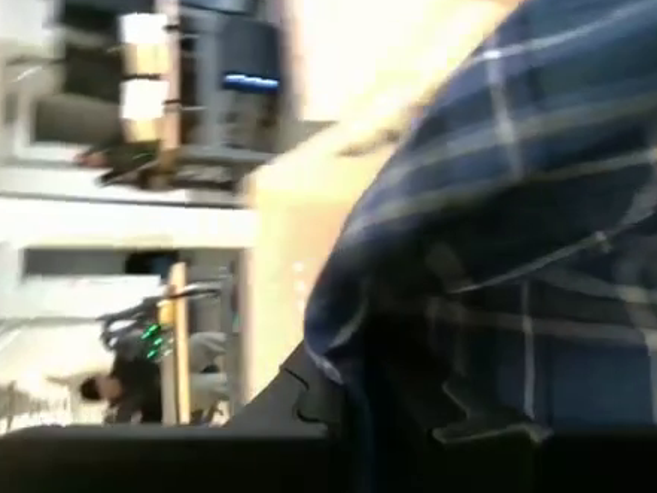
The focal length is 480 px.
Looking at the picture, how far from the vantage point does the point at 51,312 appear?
308.7cm

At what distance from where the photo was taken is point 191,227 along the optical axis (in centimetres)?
319.6

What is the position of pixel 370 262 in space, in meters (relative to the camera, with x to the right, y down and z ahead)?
(0.007, 0.003, 0.079)

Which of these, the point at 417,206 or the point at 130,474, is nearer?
the point at 130,474

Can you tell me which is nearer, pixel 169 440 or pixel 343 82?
pixel 169 440

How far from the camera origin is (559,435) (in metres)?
0.036

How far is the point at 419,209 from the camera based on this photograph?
0.253ft

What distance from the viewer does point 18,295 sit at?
3057mm

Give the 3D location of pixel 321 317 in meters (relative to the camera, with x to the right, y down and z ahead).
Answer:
(-0.001, 0.012, 0.083)

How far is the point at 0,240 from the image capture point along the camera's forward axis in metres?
3.036

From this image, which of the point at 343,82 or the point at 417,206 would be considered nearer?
the point at 417,206

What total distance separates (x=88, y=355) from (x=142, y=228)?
0.904 metres

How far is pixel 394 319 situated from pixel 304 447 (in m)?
0.059

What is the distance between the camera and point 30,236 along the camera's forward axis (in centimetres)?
305.8

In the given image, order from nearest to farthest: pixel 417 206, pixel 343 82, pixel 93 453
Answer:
pixel 93 453
pixel 417 206
pixel 343 82

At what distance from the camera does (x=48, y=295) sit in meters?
3.085

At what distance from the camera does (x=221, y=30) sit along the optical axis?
2.866 m

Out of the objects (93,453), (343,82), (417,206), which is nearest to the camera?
(93,453)

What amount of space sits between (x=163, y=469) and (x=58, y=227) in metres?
3.525

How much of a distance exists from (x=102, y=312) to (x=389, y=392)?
345.3 cm

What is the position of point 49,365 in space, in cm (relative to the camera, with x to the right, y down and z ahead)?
(-182.1, 77.8, 305.1)

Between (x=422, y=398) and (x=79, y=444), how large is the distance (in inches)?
1.77

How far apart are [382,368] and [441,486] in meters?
0.024
